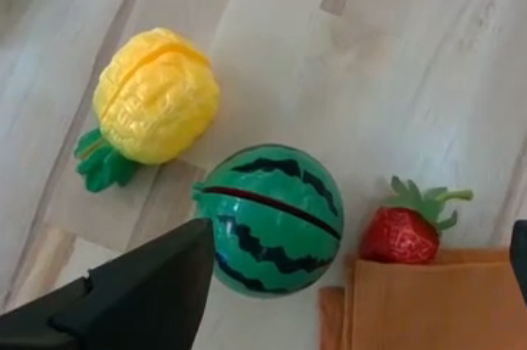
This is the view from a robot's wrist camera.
### If the toy watermelon at 269,197 were turned to face the yellow fruit at 157,91, would it be facing to the left or right in the photo?
1. right 2. left
2

### To measure how far the yellow fruit at 157,91 is from the gripper, holding the tape's zero end at the gripper, which way would the tape run as seen from the camera, right or left?
1. right 2. left
2

### Seen from the camera, in which direction would pushing the toy watermelon at 269,197 sideways first bring it nearer to the strawberry at 399,240: left or right?
1. right 2. left
1

### Which way should the strawberry at 399,240 slide to get closer to the centre of the photo, right or left?
1. left 2. right
1

### If you scatter-plot the objects' pixel coordinates on matplotlib's default y-up axes without inverting them, which of the toy watermelon at 269,197 or the yellow fruit at 157,91 is plotted lower?
1. the toy watermelon 2. the yellow fruit
2

### Treating the image as a 2D array with row 0 at the bottom, is the yellow fruit at 157,91 in a lower-numbered row than the toy watermelon at 269,197?
1. yes 2. no
2

